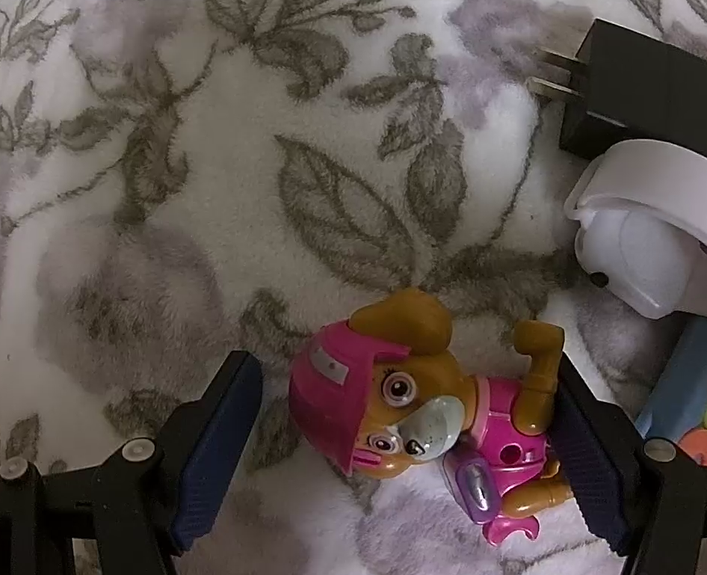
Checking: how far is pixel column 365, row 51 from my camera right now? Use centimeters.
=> 13.1cm
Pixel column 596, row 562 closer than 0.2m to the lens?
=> yes
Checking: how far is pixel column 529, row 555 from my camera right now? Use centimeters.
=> 11.4cm
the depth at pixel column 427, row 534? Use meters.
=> 0.117m
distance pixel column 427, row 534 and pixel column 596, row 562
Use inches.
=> 2.3in
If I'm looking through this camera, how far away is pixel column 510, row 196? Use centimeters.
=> 12.4cm
